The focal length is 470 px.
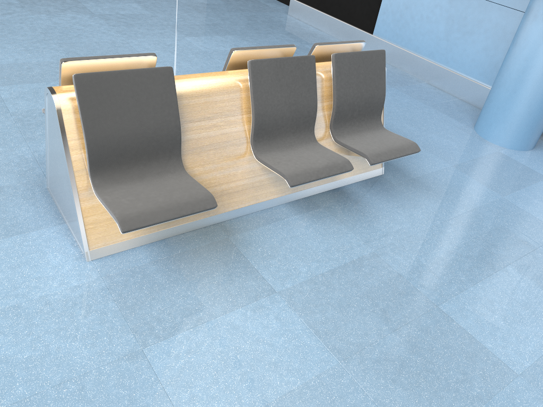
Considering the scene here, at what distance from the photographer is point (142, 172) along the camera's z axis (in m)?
2.45

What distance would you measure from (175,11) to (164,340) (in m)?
5.61

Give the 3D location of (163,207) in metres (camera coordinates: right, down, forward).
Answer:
(-0.51, 0.02, 2.22)

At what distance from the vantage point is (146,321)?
217 cm

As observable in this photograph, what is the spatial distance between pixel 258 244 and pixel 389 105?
2806 mm

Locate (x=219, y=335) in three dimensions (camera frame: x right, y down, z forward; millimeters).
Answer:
(-242, 612, 2176)

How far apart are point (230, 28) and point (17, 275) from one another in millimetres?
4872

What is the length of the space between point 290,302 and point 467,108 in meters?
3.77

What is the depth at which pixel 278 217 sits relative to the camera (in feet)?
9.84

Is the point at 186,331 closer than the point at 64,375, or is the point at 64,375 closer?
the point at 64,375

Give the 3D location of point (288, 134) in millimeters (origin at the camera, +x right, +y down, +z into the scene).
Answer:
(109, -434, 2974)

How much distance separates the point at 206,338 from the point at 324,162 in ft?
4.12

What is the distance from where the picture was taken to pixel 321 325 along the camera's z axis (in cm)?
232

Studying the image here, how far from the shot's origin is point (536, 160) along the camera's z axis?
434 cm

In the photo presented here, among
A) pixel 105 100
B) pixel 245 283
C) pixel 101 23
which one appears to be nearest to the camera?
pixel 105 100

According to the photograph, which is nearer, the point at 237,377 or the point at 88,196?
the point at 237,377

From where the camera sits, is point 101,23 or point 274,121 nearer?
point 274,121

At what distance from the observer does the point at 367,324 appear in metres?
2.37

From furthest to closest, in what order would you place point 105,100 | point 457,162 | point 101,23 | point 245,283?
point 101,23 > point 457,162 > point 245,283 > point 105,100

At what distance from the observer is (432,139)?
436 centimetres

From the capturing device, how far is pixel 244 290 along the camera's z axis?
95.9 inches

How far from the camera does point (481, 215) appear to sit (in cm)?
339

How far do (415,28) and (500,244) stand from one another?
3.49 meters
